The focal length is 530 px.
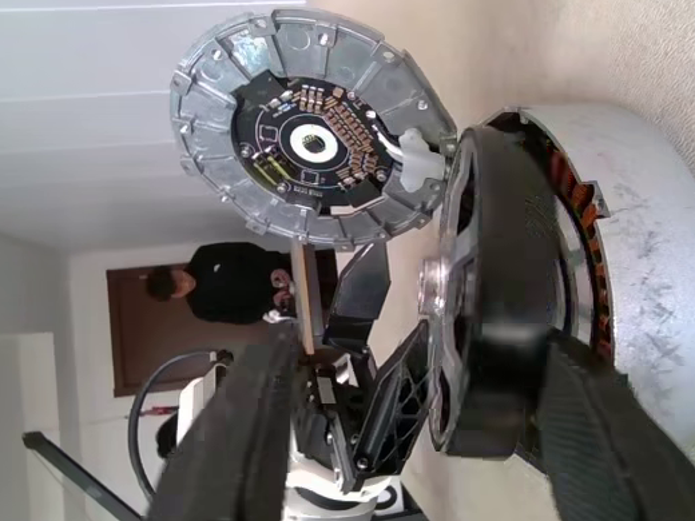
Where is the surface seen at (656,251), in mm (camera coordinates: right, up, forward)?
(59, 2, 99)

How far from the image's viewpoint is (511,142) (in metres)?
0.101

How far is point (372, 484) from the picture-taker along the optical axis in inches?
9.25

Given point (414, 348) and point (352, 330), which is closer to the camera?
point (414, 348)

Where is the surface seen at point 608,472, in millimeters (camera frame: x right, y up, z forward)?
(31, -25, 63)

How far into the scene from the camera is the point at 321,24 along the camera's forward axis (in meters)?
0.139

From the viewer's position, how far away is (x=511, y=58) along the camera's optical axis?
18.2 centimetres

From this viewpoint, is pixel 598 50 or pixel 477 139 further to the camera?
pixel 598 50

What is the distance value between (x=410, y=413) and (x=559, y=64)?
5.69 inches

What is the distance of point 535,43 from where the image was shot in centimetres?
16.6

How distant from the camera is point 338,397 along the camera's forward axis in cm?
26.8

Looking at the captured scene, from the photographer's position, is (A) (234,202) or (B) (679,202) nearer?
(B) (679,202)

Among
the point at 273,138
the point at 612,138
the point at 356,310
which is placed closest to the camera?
the point at 612,138

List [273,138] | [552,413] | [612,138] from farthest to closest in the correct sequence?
1. [273,138]
2. [612,138]
3. [552,413]

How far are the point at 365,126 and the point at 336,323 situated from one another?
0.148m

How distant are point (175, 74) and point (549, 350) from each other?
4.92 inches

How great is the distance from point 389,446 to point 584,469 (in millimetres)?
168

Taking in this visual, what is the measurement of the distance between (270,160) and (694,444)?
0.475 ft

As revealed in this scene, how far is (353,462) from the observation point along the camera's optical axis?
0.750 ft

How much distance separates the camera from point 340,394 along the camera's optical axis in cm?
27.0

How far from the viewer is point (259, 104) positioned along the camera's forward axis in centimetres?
16.3

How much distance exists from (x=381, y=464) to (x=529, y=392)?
0.157 m

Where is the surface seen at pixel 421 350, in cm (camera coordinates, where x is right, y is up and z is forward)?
(3.0, -3.6, 21.3)
